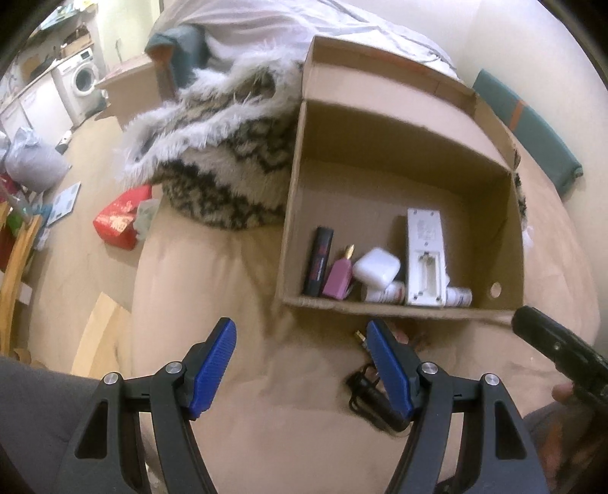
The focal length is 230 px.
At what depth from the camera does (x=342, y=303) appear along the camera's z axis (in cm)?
17.3

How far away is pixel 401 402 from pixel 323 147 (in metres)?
0.265

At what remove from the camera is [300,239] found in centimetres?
26.9

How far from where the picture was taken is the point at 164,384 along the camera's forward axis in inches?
2.40

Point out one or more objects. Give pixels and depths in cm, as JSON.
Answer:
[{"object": "soft matt beige cloth bedcover", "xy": [213, 274], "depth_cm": 25.3}, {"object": "shaggy patterned fleece throw", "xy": [220, 171], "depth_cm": 23.8}, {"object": "glossy white plastic case", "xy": [376, 268], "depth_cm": 23.5}, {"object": "glossy black tube", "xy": [318, 262], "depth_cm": 25.6}]

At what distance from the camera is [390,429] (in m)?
0.190

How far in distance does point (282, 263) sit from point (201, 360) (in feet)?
0.310

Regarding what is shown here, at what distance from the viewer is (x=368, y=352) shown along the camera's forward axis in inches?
9.09

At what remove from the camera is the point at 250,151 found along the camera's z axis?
0.237 metres

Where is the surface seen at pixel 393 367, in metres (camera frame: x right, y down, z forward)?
(0.035, 0.041, 0.076)

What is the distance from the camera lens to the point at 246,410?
19.1 cm

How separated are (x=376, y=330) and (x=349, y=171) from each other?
9.45 inches

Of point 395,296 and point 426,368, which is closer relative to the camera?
point 426,368

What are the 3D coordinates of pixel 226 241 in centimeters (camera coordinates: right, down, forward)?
(-9.1, -2.1, 27.4)

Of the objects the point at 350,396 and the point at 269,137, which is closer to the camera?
the point at 350,396

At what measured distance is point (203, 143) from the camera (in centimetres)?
22.9

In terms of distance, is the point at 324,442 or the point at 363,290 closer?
the point at 324,442

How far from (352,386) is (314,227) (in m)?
0.183
